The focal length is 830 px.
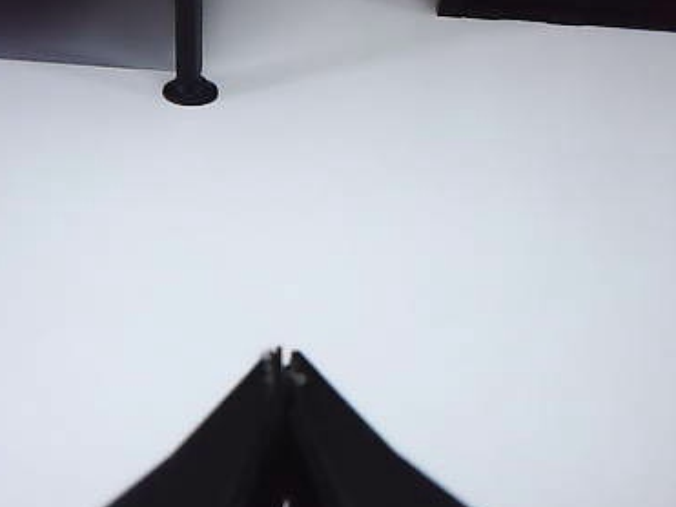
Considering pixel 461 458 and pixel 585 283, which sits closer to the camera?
pixel 461 458

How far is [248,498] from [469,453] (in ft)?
0.553

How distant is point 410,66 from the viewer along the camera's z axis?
0.461 meters

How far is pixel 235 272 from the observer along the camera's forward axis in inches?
11.96

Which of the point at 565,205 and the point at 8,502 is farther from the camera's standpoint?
the point at 565,205

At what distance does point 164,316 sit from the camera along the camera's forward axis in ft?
0.927

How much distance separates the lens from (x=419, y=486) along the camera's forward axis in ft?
0.296

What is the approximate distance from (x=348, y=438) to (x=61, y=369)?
0.182m

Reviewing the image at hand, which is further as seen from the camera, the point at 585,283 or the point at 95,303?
the point at 585,283

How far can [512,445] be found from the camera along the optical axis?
0.254 metres

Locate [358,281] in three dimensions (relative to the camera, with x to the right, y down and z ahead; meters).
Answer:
(0.007, 0.010, 0.307)

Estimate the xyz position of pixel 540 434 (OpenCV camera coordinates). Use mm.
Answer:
(61, 55, 259)

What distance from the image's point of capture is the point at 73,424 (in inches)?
9.57

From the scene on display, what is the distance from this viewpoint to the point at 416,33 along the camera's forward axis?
49.9cm

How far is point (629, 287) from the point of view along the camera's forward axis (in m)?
0.320

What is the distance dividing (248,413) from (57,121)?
309 millimetres

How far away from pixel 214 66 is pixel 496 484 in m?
0.281

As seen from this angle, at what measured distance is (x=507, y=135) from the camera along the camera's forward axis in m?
0.406

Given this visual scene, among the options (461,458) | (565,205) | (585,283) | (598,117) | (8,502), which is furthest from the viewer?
(598,117)

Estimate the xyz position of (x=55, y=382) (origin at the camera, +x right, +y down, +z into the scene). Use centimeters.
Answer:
(-8.8, 4.0, 25.5)

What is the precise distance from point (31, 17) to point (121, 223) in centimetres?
21.4

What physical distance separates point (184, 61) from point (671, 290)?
0.238 meters

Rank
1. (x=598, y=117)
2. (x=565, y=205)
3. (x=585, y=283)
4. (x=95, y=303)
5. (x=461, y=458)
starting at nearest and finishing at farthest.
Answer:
(x=461, y=458) < (x=95, y=303) < (x=585, y=283) < (x=565, y=205) < (x=598, y=117)
